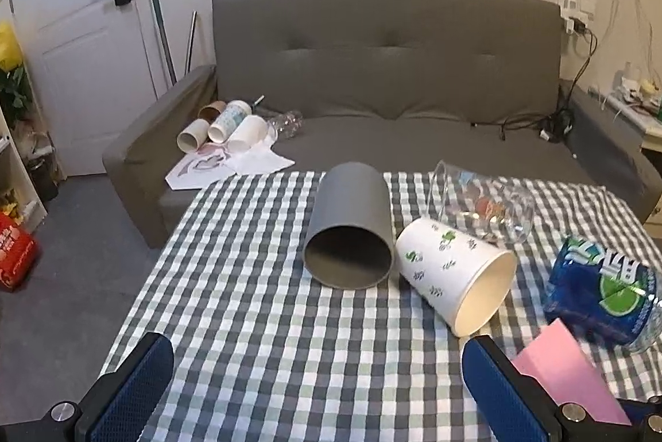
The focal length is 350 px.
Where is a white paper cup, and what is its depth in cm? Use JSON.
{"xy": [462, 275], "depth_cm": 22.1}
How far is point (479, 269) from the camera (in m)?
0.21
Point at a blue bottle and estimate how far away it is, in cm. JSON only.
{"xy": [599, 290], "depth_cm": 20.2}
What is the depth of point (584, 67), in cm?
89.5
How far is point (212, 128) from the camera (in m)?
0.98
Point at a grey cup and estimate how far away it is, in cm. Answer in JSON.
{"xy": [347, 251], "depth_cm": 32.4}
